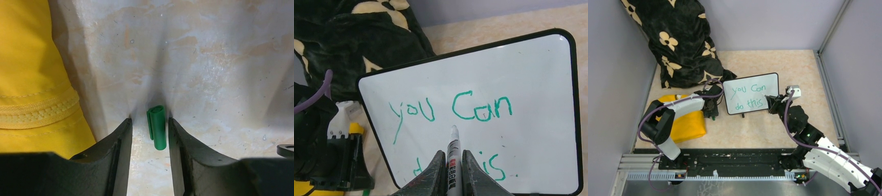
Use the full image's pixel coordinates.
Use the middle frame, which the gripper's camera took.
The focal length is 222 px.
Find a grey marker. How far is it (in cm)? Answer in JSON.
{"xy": [453, 171], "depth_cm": 10.8}
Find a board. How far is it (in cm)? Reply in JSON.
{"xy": [470, 71], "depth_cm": 26.5}
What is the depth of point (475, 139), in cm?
30.1
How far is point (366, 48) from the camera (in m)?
0.475
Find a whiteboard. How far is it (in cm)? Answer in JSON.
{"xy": [544, 87], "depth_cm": 24.5}
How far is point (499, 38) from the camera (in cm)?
56.6
